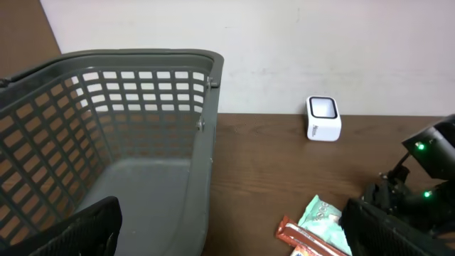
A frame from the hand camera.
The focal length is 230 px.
how should u move the fingers to reach the teal packet (side, height, depth)
A rough figure will do.
160 mm right, 260 mm down, 226 mm forward.
Quick one: fingertip distance to the grey basket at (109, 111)? A rough figure will do.
430 mm.
